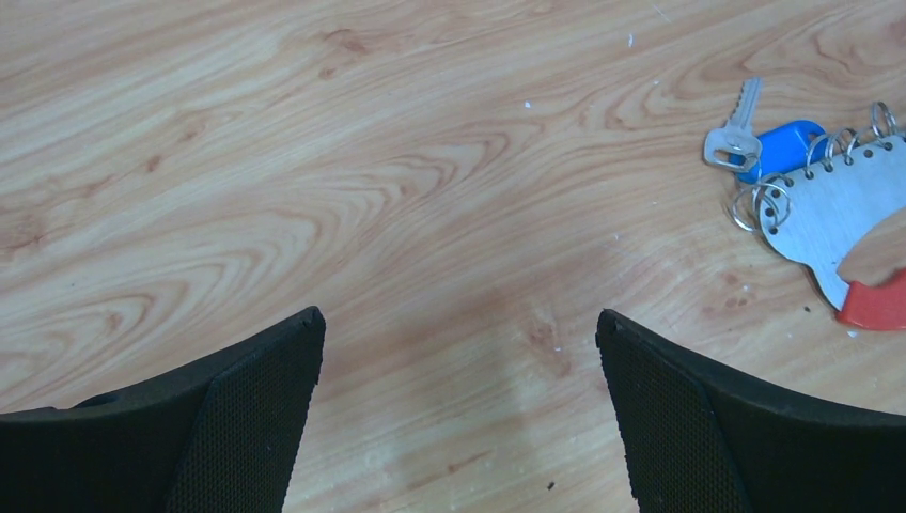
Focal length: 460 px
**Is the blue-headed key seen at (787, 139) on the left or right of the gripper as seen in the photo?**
I'd say right.

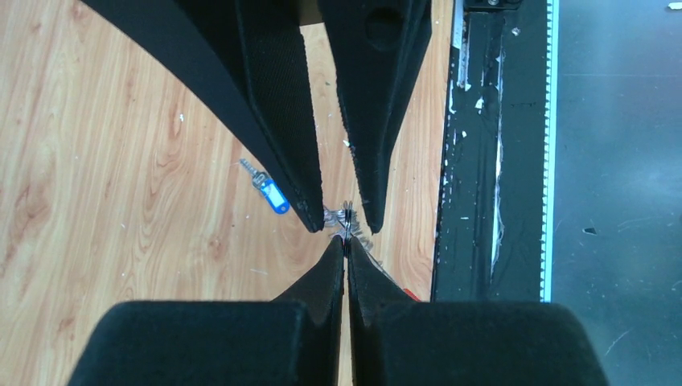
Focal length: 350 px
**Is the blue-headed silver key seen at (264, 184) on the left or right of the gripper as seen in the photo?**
I'd say left.

